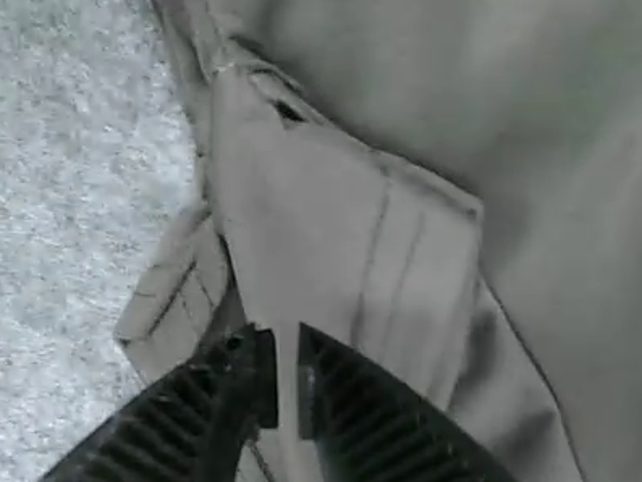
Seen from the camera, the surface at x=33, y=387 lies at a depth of 0.18 metres.
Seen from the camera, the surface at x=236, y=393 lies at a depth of 0.12 metres.
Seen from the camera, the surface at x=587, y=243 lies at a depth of 0.14 metres.
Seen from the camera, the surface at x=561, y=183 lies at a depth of 0.14 metres.
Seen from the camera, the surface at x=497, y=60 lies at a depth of 0.13 metres.
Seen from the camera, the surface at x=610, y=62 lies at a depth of 0.13 metres.
